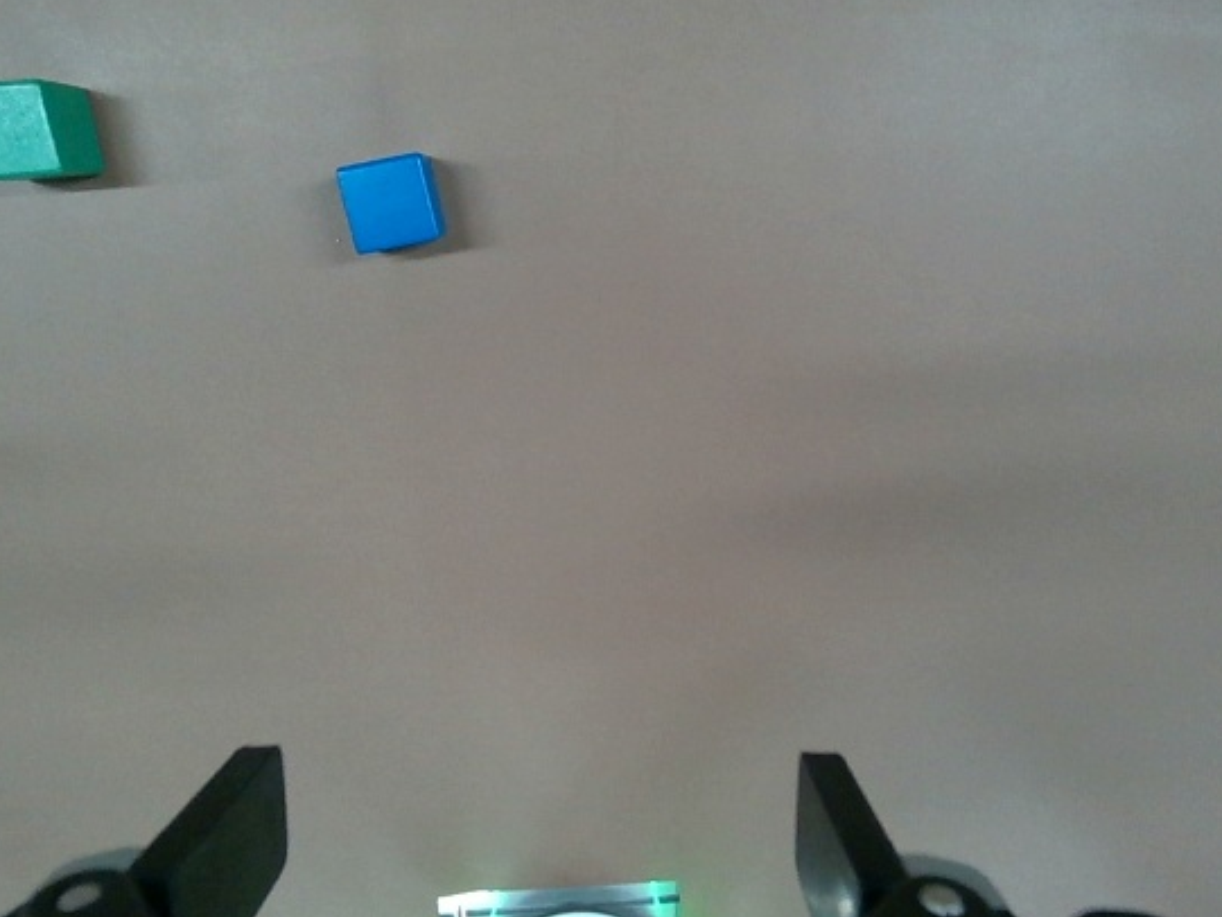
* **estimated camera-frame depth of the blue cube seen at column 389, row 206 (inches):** 19.9
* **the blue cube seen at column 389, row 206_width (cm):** 5.5
